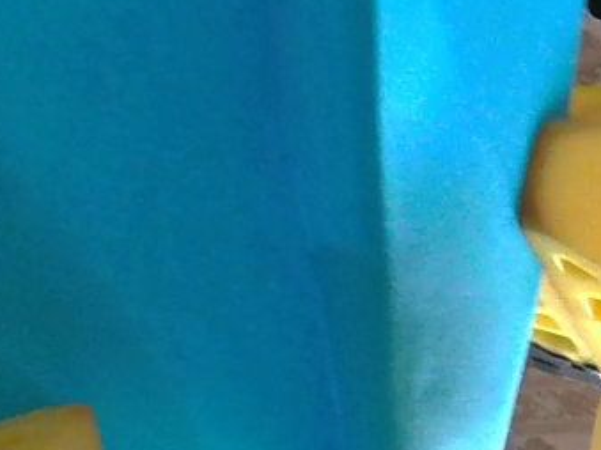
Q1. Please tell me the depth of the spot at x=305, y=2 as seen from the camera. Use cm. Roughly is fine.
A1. 8cm

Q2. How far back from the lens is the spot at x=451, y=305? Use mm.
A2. 91mm

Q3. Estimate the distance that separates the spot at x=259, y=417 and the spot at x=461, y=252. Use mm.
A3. 38mm

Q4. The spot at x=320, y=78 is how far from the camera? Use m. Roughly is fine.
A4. 0.08m

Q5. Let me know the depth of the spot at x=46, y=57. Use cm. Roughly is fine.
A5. 8cm

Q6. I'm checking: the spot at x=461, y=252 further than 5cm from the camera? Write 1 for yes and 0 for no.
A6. 1

